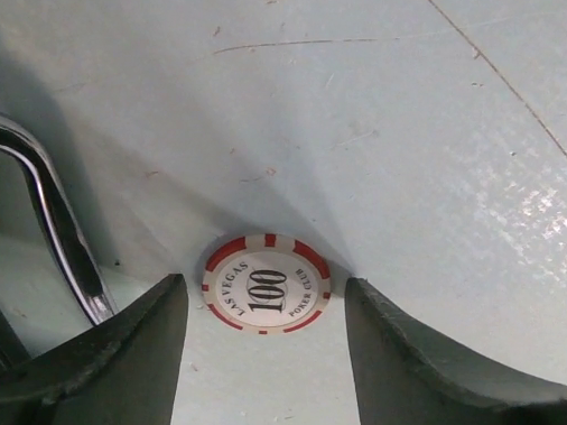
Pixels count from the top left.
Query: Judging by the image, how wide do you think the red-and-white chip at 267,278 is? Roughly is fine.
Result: Approx. 4 centimeters.
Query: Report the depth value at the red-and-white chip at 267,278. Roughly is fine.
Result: Approx. 15 centimeters.
